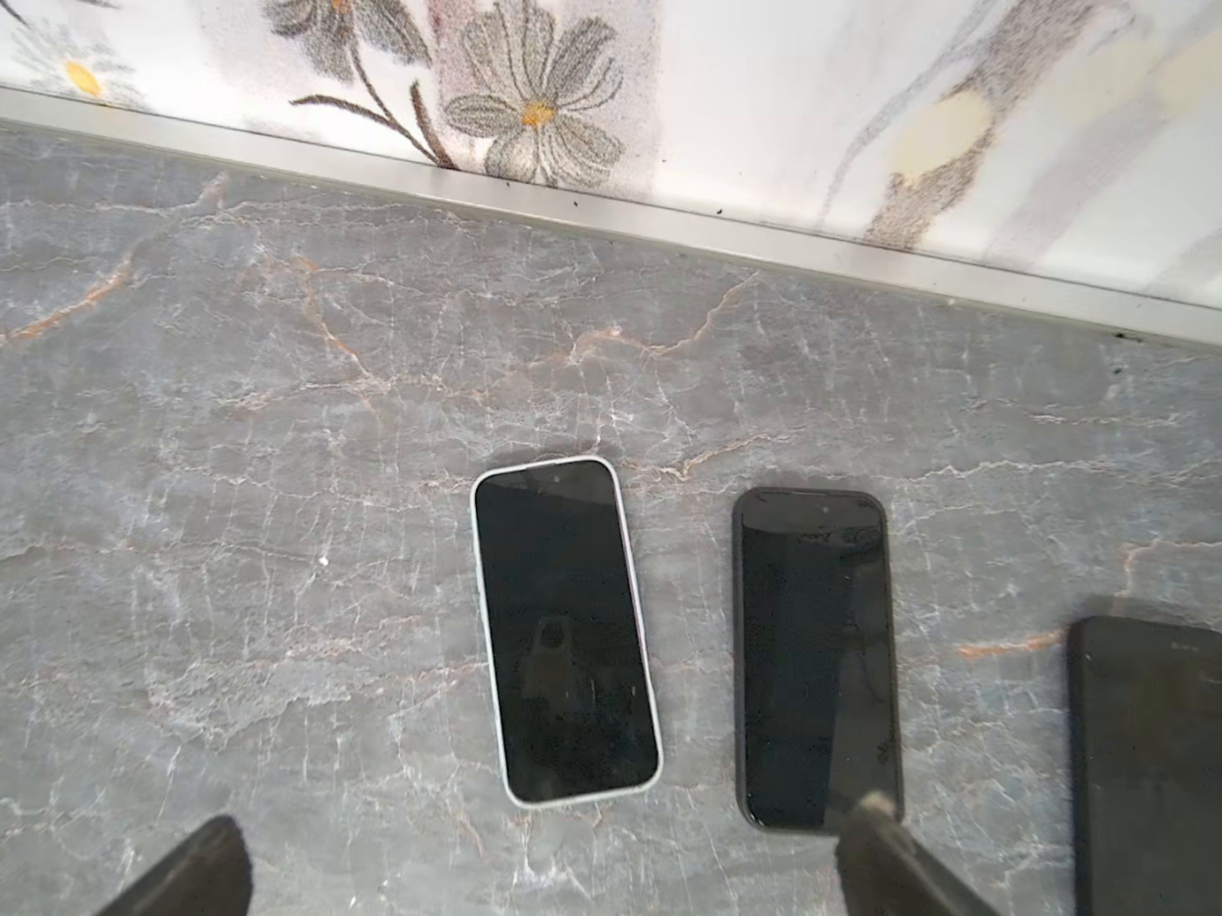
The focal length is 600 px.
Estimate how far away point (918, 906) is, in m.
0.077
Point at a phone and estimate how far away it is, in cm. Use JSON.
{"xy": [552, 550], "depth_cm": 29.4}
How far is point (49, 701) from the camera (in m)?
0.289
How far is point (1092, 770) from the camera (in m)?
0.274
